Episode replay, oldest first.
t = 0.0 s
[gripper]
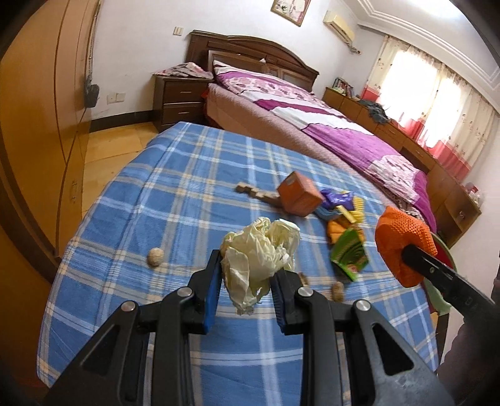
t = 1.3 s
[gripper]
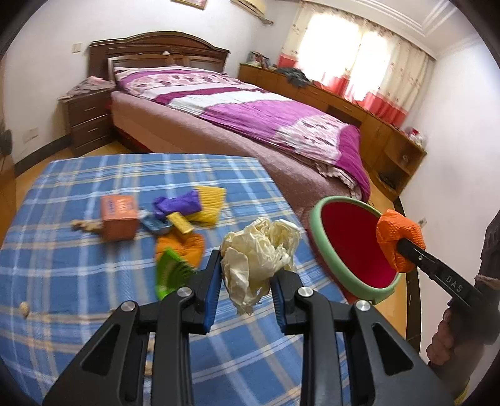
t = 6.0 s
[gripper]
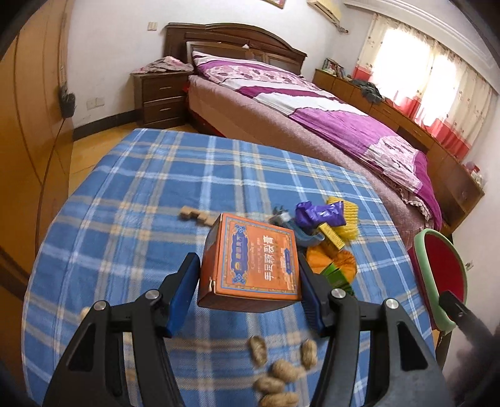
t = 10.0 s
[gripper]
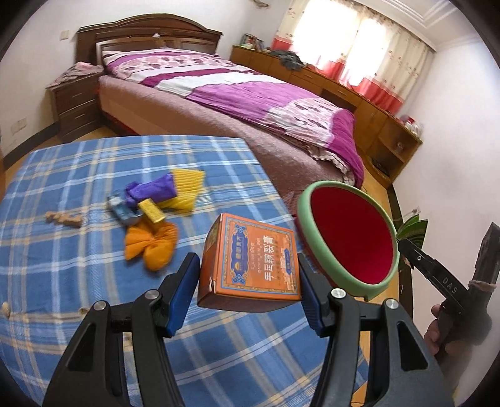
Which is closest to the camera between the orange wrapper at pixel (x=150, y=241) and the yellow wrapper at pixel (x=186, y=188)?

The orange wrapper, it seems.

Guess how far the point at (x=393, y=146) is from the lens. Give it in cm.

189.8 cm.

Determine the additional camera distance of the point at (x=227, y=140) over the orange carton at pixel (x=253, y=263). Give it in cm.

About 34.4 cm.

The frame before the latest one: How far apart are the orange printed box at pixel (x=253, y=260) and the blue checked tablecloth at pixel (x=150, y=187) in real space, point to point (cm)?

My estimate is 20.8 cm.

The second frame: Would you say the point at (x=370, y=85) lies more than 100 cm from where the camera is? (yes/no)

yes

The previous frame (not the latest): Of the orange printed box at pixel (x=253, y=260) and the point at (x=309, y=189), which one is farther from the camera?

The farther one is the point at (x=309, y=189).

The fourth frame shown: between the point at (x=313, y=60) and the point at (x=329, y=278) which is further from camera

The point at (x=313, y=60), I'd say.

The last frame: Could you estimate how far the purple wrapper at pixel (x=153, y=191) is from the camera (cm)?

Around 23.3 cm.

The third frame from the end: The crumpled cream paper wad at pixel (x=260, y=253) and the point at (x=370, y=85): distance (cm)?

They're about 347.7 cm apart.

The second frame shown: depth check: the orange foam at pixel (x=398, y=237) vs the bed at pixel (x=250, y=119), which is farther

It's the bed.

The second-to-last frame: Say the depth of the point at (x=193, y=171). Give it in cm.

Approximately 28.5 cm.

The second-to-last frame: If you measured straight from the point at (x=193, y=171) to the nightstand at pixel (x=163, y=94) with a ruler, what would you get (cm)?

140.9 cm

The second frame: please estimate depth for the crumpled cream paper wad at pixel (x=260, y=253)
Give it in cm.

That's 9.0 cm.

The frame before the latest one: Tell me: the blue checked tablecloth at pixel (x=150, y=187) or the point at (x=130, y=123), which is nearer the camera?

The blue checked tablecloth at pixel (x=150, y=187) is nearer.

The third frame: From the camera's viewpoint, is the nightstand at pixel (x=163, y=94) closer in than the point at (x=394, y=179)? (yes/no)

no

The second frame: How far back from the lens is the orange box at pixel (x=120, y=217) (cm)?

19.9 cm, roughly.

